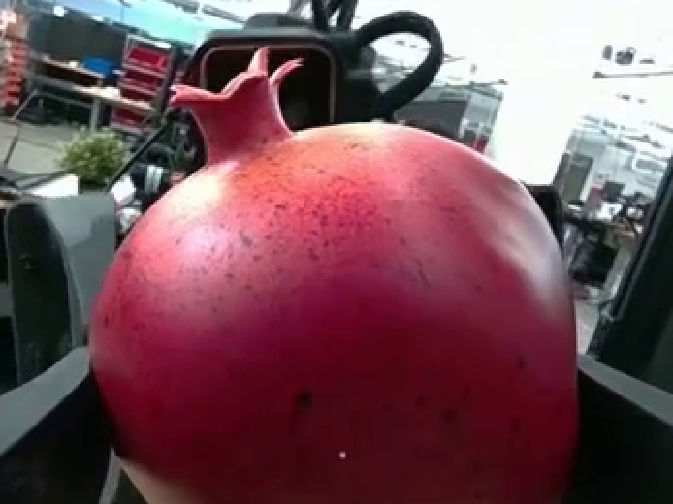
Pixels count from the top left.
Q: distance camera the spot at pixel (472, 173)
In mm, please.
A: The depth is 93 millimetres.
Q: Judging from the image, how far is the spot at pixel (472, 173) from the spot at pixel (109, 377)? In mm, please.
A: Straight line: 60 millimetres.
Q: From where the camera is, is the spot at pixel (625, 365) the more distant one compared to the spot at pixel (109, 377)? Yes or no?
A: yes
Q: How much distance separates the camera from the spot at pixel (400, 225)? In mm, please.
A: 83 millimetres.
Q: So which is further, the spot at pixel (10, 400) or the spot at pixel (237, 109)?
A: The farther one is the spot at pixel (237, 109).
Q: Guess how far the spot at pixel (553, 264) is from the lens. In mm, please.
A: 94 millimetres or so.
